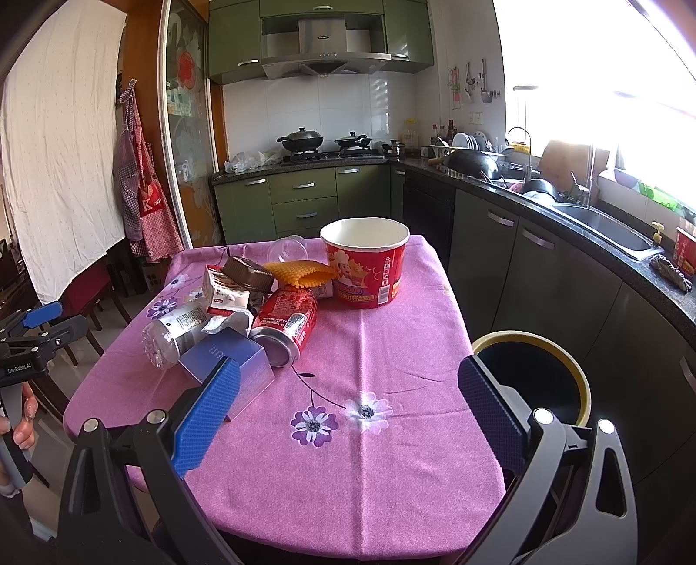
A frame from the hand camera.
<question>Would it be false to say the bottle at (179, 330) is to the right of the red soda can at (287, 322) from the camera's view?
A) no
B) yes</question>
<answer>B</answer>
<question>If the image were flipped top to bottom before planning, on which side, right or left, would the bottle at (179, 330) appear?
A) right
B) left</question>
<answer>B</answer>
